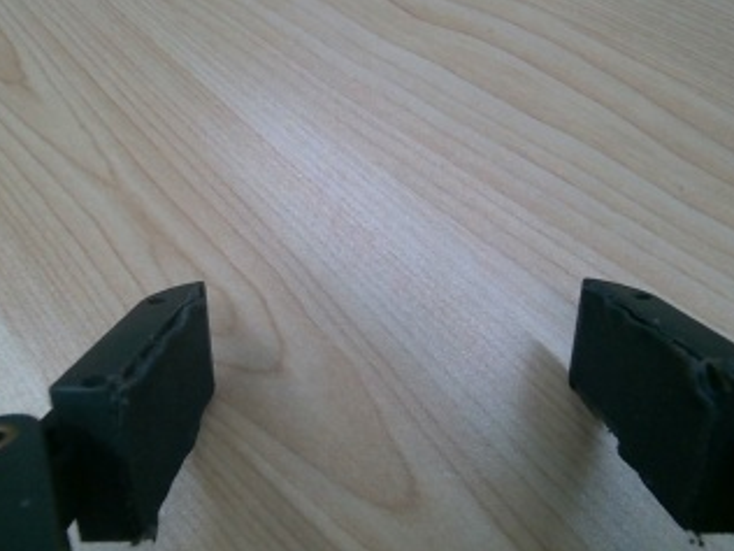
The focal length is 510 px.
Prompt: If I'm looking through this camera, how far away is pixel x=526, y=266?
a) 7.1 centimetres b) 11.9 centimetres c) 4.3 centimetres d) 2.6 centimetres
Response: b

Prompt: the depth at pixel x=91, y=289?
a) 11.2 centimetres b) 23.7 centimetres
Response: a

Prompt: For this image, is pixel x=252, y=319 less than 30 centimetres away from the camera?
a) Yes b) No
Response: a

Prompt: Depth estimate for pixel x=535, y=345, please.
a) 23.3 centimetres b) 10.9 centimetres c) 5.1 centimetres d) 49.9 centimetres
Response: b

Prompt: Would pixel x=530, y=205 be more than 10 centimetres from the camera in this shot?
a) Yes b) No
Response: a

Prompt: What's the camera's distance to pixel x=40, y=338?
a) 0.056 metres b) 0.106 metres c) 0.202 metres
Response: b

